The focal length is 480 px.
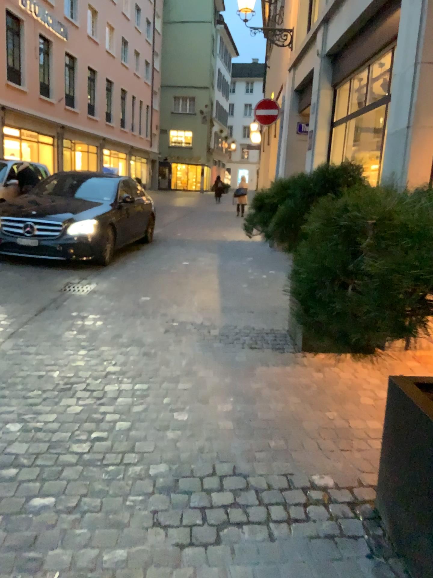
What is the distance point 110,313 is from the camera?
482 cm

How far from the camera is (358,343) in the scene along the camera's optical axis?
1487 millimetres

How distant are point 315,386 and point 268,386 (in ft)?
1.03

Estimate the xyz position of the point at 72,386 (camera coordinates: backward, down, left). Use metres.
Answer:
(-3.10, 0.66, 0.92)

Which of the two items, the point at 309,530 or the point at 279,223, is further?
the point at 279,223

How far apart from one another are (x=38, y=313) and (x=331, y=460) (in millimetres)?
3400

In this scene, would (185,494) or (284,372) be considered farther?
(284,372)

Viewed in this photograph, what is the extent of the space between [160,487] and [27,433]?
844 millimetres

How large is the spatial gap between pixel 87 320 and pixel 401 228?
3811 mm

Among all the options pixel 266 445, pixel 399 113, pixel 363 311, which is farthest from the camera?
pixel 399 113

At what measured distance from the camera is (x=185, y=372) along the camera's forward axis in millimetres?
3385

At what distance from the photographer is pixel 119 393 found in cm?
303

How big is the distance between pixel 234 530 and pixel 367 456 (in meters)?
0.86

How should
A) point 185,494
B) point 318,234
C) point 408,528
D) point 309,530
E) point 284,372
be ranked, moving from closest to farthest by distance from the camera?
point 318,234
point 408,528
point 309,530
point 185,494
point 284,372

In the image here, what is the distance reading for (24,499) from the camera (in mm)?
1995

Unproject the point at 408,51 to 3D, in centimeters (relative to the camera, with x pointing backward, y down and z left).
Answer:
(-367, -175, -146)

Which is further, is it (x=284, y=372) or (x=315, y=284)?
(x=284, y=372)

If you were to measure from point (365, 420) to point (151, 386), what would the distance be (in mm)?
1337

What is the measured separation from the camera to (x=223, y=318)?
4.70m

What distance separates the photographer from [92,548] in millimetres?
1733

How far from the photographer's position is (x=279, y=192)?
3.87 meters

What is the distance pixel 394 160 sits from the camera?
12.4ft

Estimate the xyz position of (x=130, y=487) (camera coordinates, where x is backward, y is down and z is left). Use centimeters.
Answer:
(-209, 89, 37)
